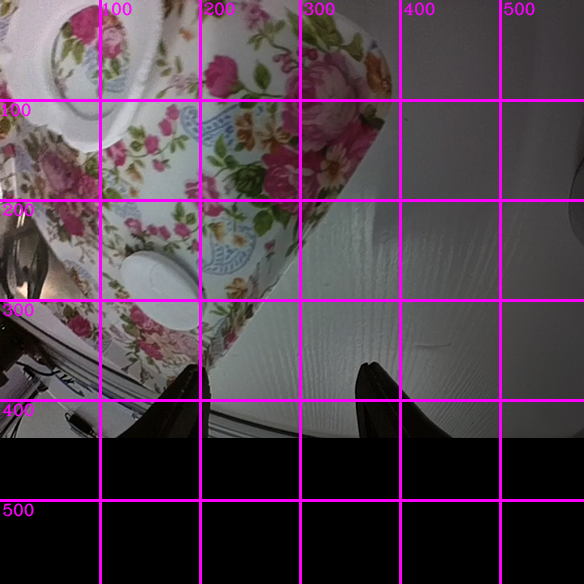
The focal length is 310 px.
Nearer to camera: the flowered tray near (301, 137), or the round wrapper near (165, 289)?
The flowered tray.
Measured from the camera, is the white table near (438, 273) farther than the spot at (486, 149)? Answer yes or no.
Yes.
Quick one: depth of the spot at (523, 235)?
10.0 centimeters.
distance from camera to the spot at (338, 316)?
14.6 centimeters.
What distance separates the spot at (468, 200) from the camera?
10.1 centimeters.
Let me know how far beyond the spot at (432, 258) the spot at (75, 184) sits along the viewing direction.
3.7 centimeters.
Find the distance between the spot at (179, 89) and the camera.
11.0 centimeters.
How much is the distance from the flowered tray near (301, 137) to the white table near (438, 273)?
7.8 centimeters.
